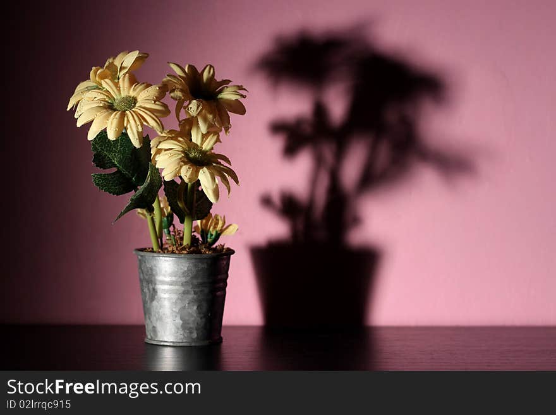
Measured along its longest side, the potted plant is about 8.8 in.
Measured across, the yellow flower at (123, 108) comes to 2.6 in.
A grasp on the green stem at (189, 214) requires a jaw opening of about 0.3 in.
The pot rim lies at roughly 31.0 in from the camera.
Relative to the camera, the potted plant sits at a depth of 31.9 in.
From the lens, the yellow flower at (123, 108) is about 30.3 in away.
